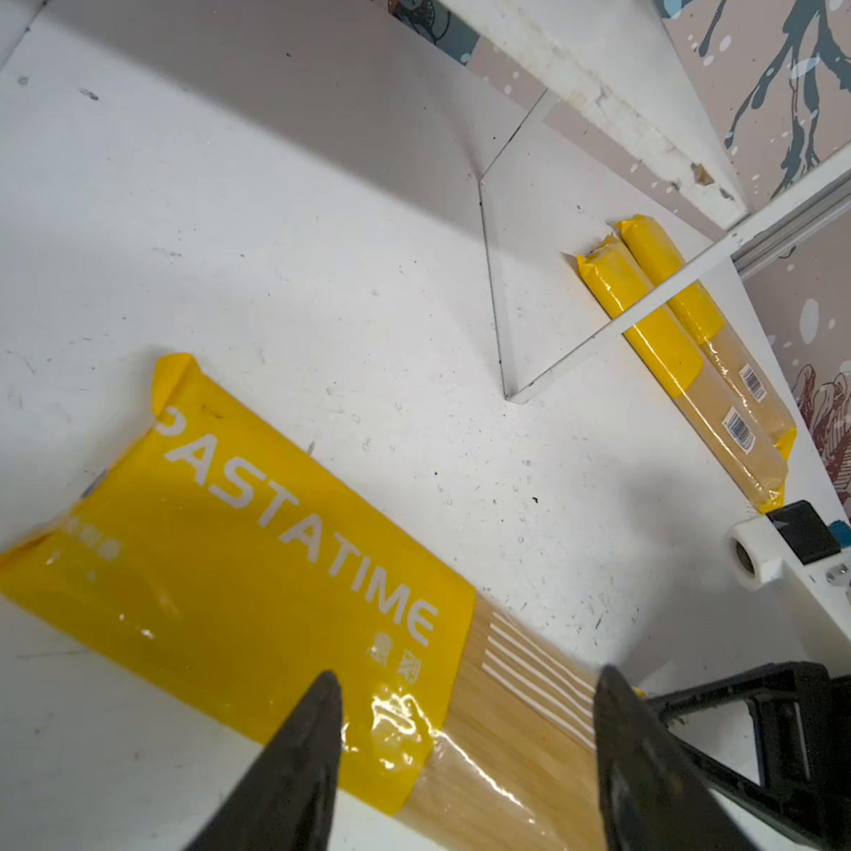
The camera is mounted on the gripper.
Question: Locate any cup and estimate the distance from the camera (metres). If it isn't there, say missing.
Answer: missing

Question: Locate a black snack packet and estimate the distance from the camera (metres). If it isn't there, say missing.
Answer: missing

